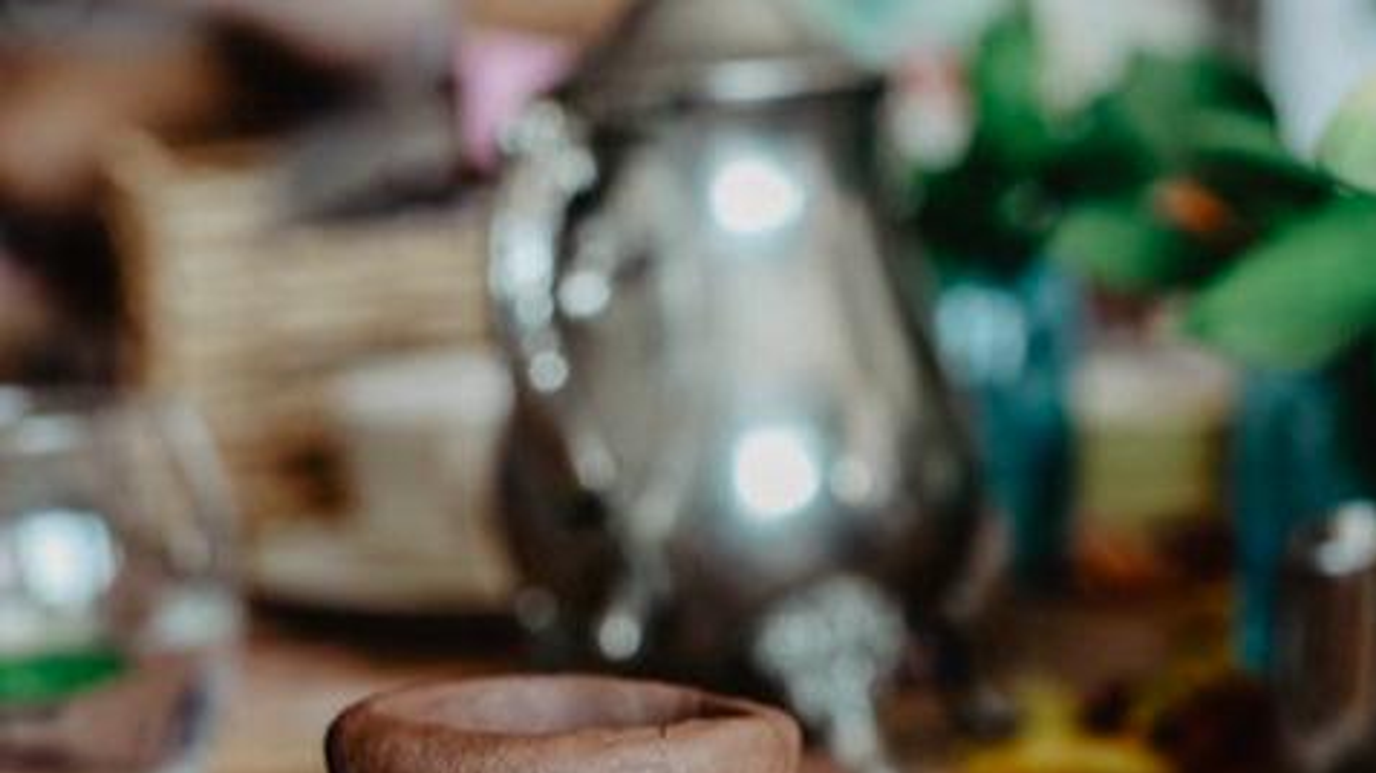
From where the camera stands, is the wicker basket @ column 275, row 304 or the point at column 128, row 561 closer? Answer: point at column 128, row 561
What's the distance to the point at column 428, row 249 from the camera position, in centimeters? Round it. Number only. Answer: 172
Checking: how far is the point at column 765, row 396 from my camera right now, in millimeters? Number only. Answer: 1296
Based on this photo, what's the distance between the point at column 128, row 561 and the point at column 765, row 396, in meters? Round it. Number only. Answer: 0.17
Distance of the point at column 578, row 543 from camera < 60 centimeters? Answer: Nope
